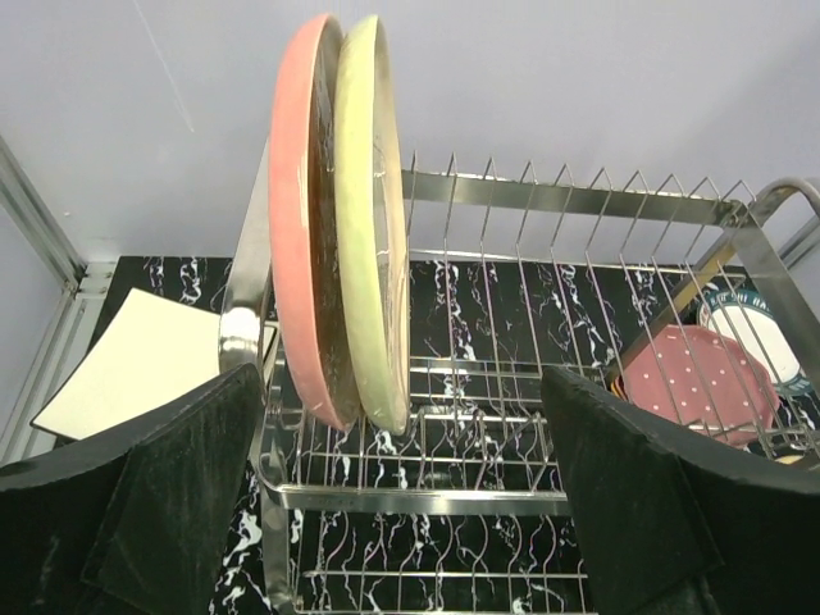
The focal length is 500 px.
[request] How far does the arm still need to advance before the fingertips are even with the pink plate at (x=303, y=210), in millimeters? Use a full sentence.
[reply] The approach depth from the fingertips to the pink plate at (x=303, y=210) is about 56 millimeters.
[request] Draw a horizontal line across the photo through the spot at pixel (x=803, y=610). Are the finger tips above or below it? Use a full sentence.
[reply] In the photo, the finger tips are above the spot at pixel (x=803, y=610).
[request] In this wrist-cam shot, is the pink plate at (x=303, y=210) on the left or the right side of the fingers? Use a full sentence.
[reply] From the hand's current position, the pink plate at (x=303, y=210) is to the left.
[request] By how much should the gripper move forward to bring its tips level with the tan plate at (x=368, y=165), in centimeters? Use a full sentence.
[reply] Looking down the gripper's axis, the fingertips are behind the tan plate at (x=368, y=165) by 7.0 centimeters.
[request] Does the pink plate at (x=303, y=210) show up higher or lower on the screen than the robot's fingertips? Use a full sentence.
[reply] The pink plate at (x=303, y=210) is higher in the photo.
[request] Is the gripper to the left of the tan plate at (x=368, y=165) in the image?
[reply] no
